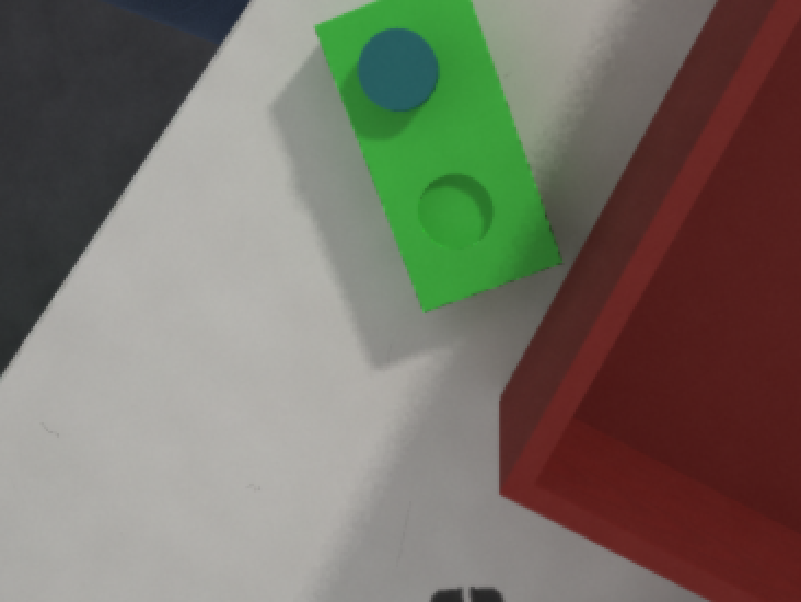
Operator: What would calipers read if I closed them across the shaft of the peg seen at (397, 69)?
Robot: 22 millimetres
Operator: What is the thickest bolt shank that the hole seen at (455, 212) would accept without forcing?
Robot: 22 millimetres
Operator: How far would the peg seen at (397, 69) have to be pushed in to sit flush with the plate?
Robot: 7 millimetres
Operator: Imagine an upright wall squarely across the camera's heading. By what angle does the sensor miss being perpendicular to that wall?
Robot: 12 deg
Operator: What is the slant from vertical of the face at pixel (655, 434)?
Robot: 90 deg
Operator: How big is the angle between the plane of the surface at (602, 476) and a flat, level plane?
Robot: 90 deg
